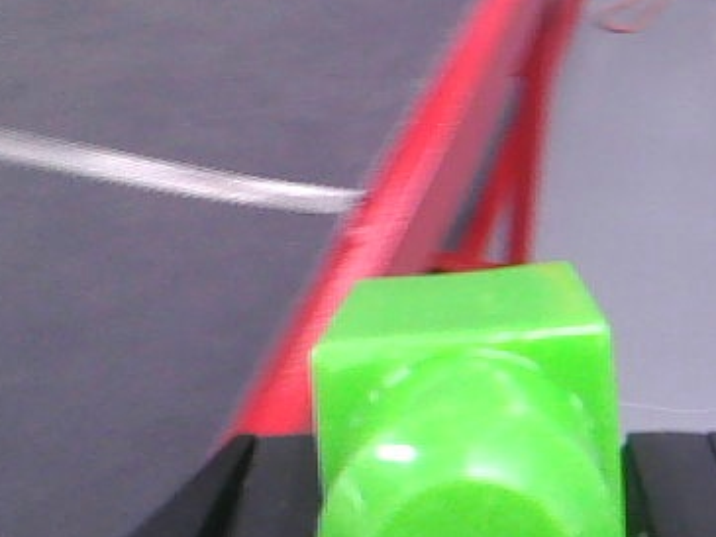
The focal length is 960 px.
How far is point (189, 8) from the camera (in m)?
0.872
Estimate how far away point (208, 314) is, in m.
0.573
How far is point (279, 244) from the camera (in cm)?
62.1
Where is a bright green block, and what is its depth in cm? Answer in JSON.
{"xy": [465, 522], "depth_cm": 8.8}
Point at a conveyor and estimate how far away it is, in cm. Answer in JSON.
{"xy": [99, 30], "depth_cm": 84.4}
